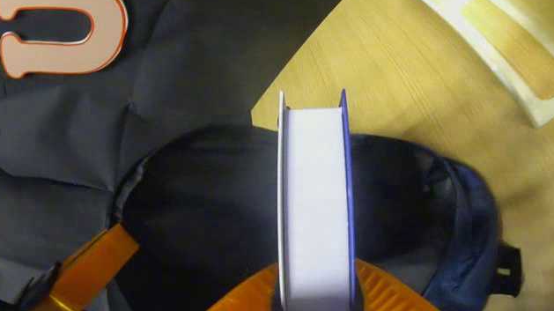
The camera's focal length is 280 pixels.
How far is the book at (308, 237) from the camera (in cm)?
14.8
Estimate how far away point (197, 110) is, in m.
0.689
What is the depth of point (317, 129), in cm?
16.9
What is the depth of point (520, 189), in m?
0.242
